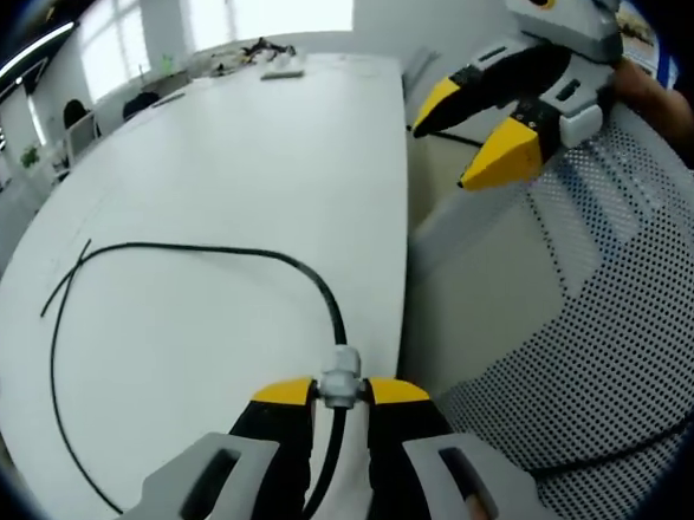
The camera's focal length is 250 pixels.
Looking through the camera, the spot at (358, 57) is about 117.2 centimetres away.
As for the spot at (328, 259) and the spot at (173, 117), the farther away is the spot at (173, 117).
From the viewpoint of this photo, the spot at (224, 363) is 17.8 centimetres away.
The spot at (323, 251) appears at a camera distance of 25.2 centimetres.
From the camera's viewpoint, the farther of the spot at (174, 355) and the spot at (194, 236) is the spot at (194, 236).
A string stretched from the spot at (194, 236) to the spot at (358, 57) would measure 155.3 centimetres.
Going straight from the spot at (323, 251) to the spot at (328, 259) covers 1.2 centimetres.
